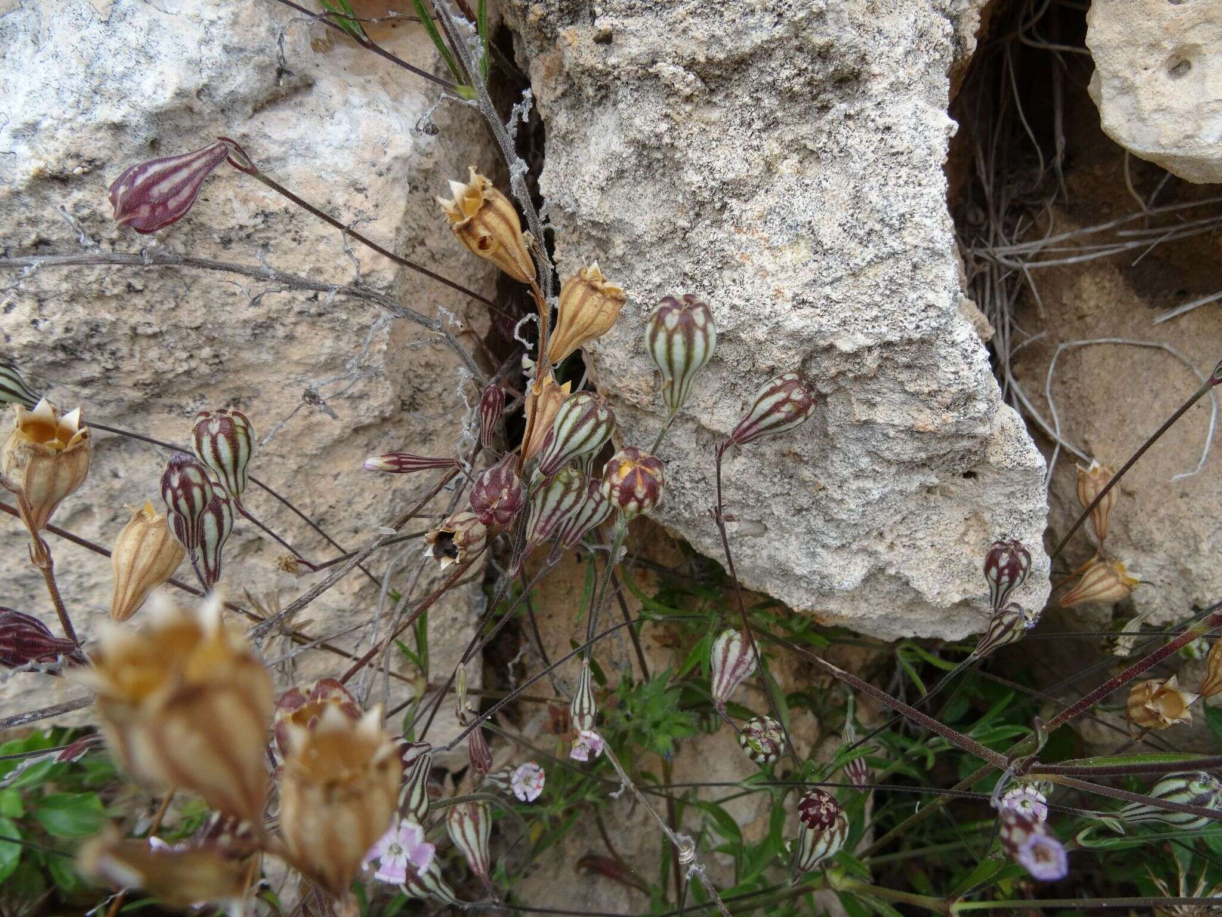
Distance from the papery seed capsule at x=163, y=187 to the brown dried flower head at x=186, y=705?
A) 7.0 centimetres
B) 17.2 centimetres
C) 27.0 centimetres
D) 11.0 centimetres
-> A
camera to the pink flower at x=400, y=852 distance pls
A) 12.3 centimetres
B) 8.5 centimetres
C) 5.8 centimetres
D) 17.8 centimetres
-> A
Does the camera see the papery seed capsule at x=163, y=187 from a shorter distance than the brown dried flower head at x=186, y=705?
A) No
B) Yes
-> A
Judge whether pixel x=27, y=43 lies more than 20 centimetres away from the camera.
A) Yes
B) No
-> B
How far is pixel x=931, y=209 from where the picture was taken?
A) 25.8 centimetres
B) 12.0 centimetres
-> B
